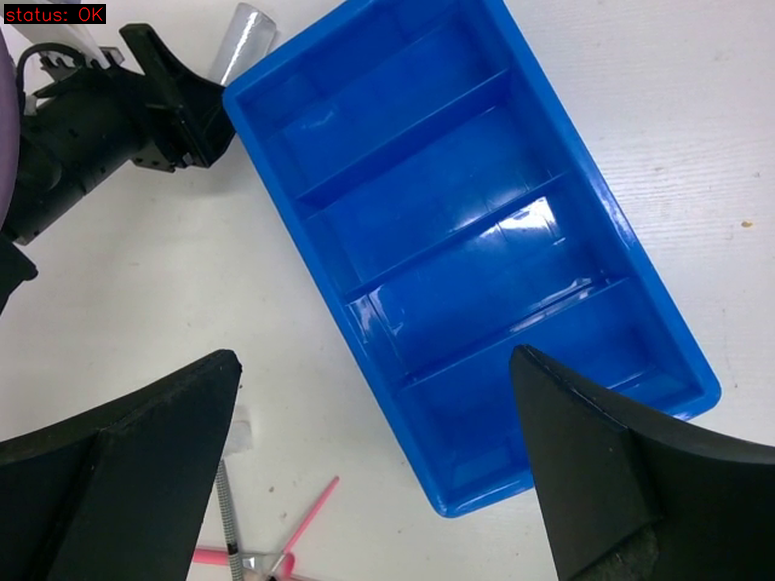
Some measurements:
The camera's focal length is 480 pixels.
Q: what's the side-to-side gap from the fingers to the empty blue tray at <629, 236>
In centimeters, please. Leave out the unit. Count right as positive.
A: 15.2
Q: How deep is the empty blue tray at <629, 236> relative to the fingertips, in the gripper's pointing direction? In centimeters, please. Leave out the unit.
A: 13.2
